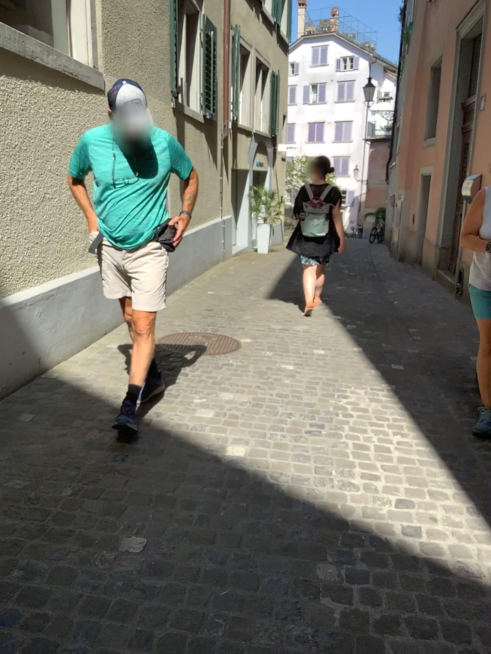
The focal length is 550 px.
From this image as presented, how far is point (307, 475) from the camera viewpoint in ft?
8.43

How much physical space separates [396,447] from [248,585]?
1.33m

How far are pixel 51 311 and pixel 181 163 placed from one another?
144 cm

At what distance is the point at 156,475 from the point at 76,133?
269cm

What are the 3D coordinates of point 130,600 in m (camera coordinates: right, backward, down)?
(-0.37, -1.74, 0.88)

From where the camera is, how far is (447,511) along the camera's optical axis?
233 cm

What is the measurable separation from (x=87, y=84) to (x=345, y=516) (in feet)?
11.8

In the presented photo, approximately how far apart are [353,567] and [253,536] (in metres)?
0.39

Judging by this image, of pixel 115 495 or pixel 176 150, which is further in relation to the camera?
pixel 176 150

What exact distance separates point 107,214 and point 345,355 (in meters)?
2.29

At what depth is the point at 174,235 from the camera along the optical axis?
3.01m

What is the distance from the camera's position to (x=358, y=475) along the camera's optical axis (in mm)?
2588

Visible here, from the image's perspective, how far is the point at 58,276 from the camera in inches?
151

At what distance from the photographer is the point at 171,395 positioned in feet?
11.2

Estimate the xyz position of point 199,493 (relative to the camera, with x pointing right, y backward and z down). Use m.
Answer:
(-0.20, -2.37, 0.73)

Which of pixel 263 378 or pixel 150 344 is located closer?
pixel 150 344

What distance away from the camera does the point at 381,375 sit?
3951 millimetres

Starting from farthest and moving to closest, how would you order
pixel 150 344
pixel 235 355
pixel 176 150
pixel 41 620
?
pixel 235 355, pixel 150 344, pixel 176 150, pixel 41 620

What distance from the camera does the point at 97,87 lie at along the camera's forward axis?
4270 mm

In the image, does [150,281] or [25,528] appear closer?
[25,528]

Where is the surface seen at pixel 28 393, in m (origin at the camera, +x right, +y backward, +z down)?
(-1.32, -3.31, 0.41)

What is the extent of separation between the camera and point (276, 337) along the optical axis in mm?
4766

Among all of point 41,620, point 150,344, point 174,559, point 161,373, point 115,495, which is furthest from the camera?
point 161,373
